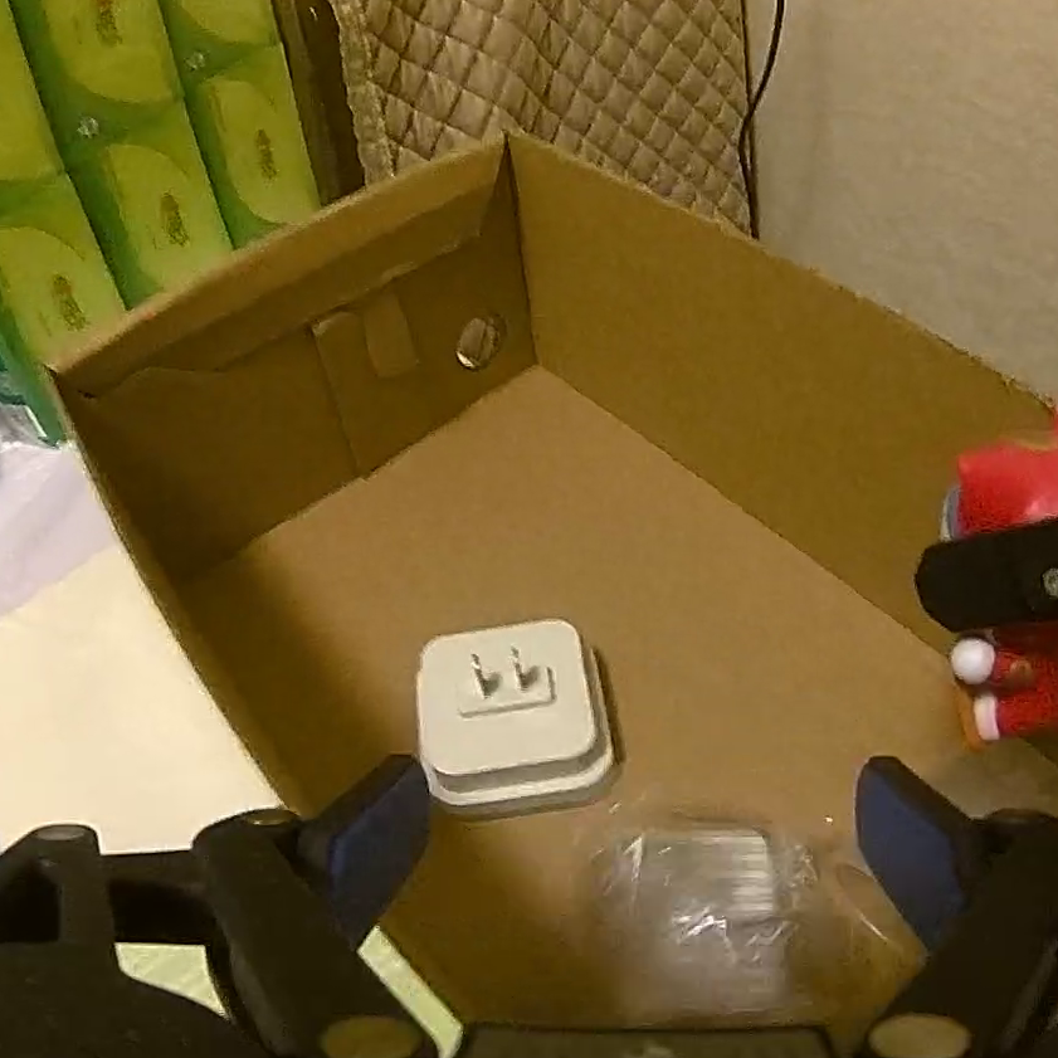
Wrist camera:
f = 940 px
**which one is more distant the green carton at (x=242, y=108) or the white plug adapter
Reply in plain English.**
Between the green carton at (x=242, y=108) and the white plug adapter, the object deeper in the scene is the green carton.

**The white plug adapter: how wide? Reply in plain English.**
The width across the white plug adapter works out to 2.4 in.

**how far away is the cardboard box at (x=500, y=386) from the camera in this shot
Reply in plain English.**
The range from the camera to the cardboard box at (x=500, y=386) is 17.6 in.

